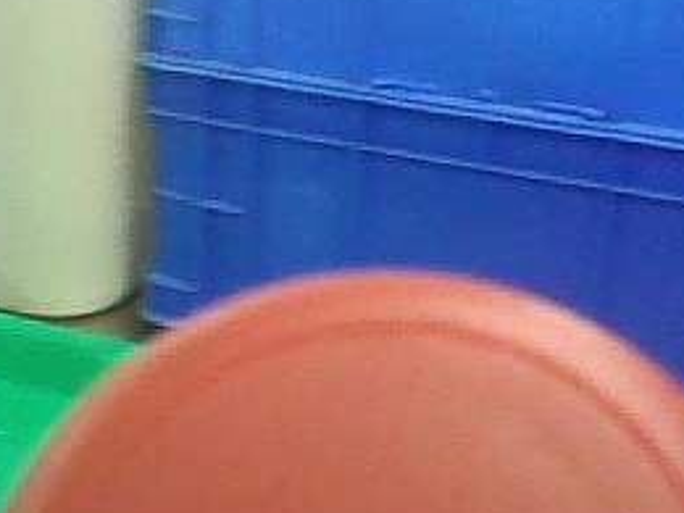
Between the point at (x=522, y=374) and the point at (x=551, y=217), the one closer to the camera is the point at (x=522, y=374).
The point at (x=303, y=130) sits seven hundred seven millimetres from the camera.
The distance between the camera and the point at (x=377, y=427) comes out to seventy-four millimetres.
The point at (x=409, y=177) is at a depth of six hundred ninety-five millimetres.
